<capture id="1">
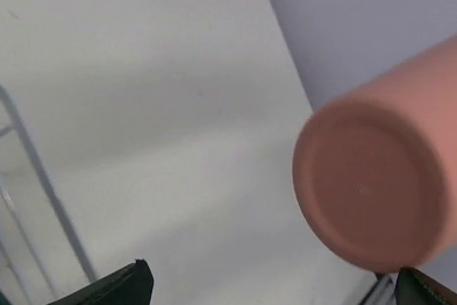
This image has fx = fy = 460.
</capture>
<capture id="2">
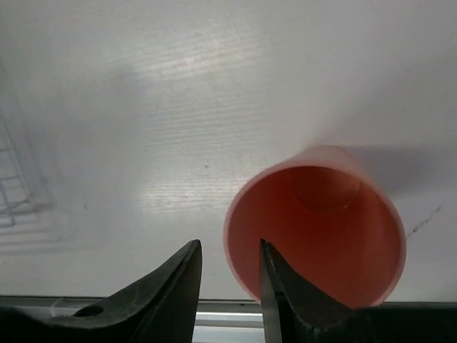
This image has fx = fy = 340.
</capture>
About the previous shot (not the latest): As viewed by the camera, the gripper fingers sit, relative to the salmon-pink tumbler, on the left.
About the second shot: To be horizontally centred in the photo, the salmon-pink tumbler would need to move left.
